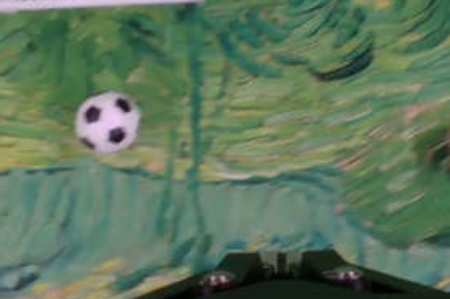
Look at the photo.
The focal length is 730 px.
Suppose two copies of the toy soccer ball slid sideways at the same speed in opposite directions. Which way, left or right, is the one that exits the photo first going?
Left
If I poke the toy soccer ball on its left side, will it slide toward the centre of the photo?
Yes
